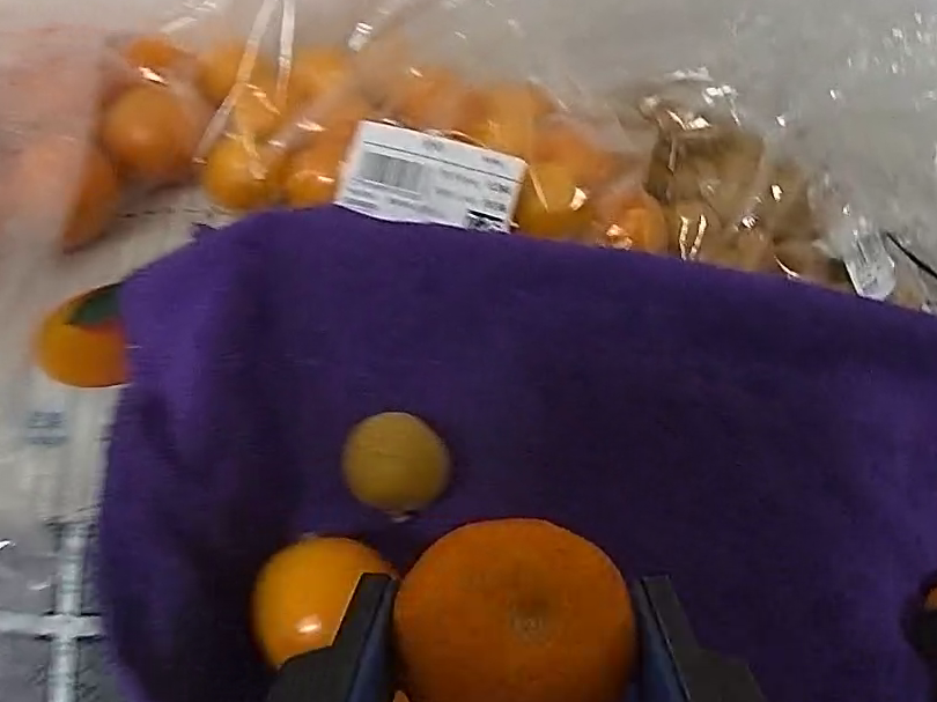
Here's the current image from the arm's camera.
The purple towel @ (641, 396) sits, compared with the yellowish fruit @ (395, 460), to the right in the photo.
the depth move for the purple towel @ (641, 396) to reach the large orange mandarin, relative to the camera, is closer
Compared with the large orange mandarin, the yellowish fruit @ (395, 460) is, in distance from the camera, farther.
